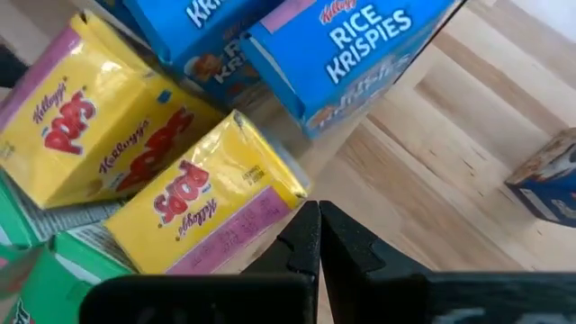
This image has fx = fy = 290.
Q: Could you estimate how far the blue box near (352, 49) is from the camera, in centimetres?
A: 10.1 centimetres
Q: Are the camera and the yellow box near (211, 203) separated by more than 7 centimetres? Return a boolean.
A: True
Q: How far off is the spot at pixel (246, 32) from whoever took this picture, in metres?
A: 0.109 metres
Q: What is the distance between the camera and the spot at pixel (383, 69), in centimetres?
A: 12.6 centimetres
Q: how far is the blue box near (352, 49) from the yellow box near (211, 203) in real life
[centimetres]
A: 7.4 centimetres
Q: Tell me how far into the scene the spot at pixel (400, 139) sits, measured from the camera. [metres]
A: 0.266 metres
